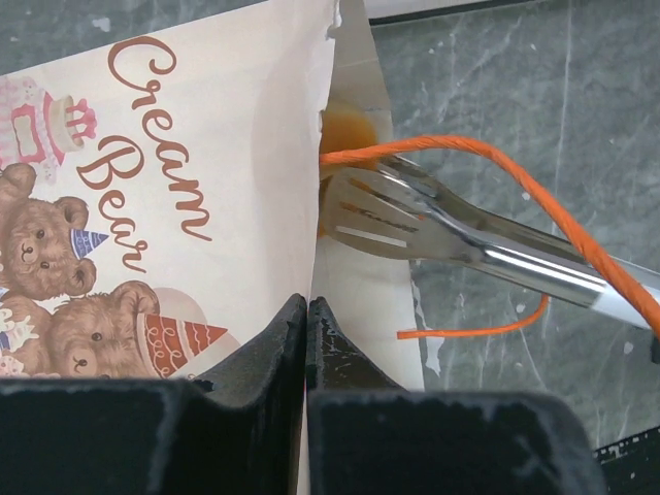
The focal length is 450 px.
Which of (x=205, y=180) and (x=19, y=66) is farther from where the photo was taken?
(x=19, y=66)

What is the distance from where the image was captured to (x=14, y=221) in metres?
0.307

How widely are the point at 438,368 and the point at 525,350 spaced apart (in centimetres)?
7.7

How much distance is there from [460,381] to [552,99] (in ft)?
0.833

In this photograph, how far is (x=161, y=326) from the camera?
0.294 metres

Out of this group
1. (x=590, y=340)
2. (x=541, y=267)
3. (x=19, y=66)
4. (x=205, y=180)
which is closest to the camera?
(x=541, y=267)

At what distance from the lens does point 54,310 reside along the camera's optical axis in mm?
301

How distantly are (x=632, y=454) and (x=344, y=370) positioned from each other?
0.420 m

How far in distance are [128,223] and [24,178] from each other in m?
0.086

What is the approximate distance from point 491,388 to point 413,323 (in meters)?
0.087

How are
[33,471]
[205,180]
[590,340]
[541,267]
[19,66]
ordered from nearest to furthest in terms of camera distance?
[33,471] < [541,267] < [205,180] < [19,66] < [590,340]

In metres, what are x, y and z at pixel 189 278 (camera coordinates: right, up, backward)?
(-0.093, -0.021, -0.292)

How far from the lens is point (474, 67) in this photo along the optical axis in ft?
1.238

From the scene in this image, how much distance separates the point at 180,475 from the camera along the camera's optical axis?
0.035 m

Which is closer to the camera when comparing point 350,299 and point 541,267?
point 541,267

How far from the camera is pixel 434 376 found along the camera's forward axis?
14.09 inches

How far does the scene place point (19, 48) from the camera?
0.325m

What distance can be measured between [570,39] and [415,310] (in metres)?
0.278

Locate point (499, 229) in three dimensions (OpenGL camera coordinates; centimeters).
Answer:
(7.9, 0.8, -20.7)

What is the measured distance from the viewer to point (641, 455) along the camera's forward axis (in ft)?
1.243

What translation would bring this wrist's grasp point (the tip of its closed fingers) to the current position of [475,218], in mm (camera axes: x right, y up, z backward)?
(76, 32, -61)

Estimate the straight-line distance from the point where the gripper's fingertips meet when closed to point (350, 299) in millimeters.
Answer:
198

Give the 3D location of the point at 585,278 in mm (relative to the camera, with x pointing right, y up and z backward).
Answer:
(119, -15, -207)

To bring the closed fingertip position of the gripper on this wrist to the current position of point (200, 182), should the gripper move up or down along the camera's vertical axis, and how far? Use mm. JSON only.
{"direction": "up", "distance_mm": 61}

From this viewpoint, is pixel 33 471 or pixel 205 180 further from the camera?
pixel 205 180

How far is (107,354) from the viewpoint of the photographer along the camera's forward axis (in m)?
0.295

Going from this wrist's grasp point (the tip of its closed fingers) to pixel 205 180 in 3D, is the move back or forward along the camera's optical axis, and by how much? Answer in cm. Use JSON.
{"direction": "forward", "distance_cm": 13.7}
